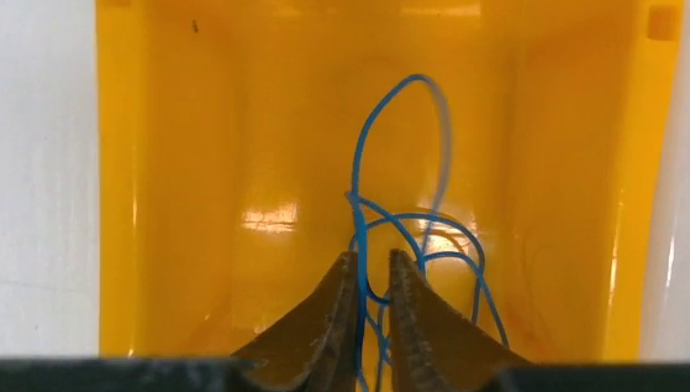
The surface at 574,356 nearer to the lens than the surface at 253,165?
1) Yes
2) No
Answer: 1
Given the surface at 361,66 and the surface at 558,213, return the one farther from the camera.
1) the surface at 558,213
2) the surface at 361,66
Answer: 2
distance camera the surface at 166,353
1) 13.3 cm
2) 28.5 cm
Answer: 1
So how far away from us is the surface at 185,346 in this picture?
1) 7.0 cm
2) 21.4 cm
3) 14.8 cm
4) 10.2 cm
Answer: 3
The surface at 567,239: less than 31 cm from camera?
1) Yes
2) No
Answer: 1
